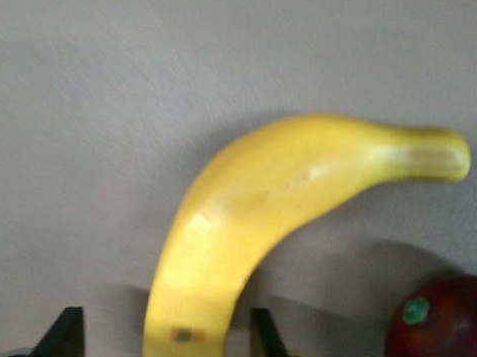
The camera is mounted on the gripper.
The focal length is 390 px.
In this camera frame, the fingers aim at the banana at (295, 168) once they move up.
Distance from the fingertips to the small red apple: 0.10 metres.
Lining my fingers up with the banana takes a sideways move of 0.05 metres to the right.
